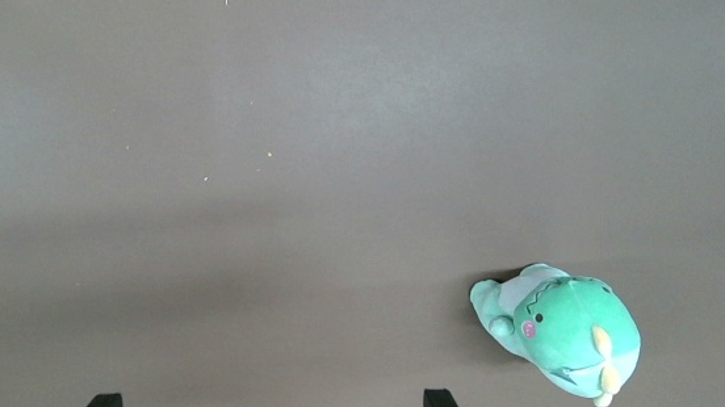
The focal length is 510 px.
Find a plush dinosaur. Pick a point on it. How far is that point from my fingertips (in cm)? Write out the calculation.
Where the fingertips would meet: pixel (274, 401), depth ≈ 16.4 cm
Plush dinosaur: pixel (565, 322), depth ≈ 44.8 cm
Forward = object depth - fingertip depth = 44.8 - 16.4 = 28.4 cm
Right of the fingertips ≈ 23.9 cm
Down from the fingertips ≈ 3.5 cm
Total distance = sqrt(forward^2 + right^2 + down^2) = sqrt(28.4^2 + 23.9^2 + 3.5^2) = 37.3 cm
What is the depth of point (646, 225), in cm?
60.7
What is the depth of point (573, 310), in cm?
44.8
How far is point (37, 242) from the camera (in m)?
0.609
